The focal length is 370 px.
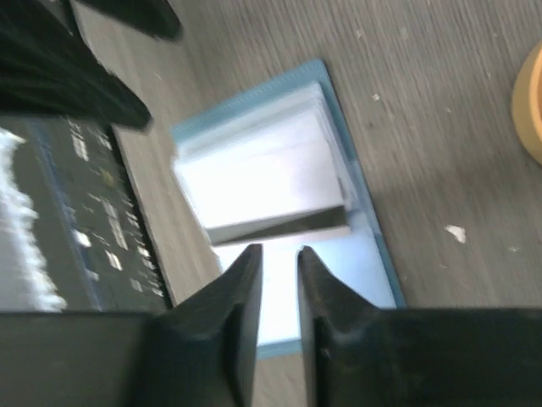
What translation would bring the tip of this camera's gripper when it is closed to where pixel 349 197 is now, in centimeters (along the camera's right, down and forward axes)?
(3.8, -2.3, 4.2)

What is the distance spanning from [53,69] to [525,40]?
0.202 m

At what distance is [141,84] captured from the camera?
249 millimetres

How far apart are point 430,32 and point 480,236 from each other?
105 millimetres

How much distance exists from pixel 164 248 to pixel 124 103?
127mm

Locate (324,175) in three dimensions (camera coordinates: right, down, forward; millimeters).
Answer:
(28, -14, 190)

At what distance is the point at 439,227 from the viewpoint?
0.190 meters

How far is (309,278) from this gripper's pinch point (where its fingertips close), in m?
0.043

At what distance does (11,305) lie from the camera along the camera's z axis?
0.330 meters

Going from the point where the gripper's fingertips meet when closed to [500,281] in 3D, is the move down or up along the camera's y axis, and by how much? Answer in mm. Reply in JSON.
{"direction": "down", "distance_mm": 20}

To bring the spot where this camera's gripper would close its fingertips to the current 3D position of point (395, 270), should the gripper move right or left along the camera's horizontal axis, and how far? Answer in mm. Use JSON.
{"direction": "right", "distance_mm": 66}

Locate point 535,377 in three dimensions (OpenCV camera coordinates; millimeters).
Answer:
(22, 15, 29)

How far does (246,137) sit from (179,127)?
0.062 m

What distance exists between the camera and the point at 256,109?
0.204 meters

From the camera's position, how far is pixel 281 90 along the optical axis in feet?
0.655

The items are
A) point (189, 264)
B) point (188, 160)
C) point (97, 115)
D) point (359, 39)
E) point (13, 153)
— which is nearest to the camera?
point (97, 115)

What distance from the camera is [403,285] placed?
7.90 inches

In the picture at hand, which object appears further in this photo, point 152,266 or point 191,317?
point 152,266

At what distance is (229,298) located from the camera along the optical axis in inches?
3.52

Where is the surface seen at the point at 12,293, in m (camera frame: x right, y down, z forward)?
(-0.227, 0.079, 0.327)

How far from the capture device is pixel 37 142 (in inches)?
11.36

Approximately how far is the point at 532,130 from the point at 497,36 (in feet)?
0.194

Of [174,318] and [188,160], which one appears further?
[188,160]

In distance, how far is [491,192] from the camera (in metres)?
0.178

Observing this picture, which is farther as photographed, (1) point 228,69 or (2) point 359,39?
(1) point 228,69

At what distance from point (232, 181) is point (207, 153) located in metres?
0.022

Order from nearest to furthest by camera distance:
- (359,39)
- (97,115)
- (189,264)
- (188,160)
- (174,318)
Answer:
1. (174,318)
2. (97,115)
3. (359,39)
4. (188,160)
5. (189,264)
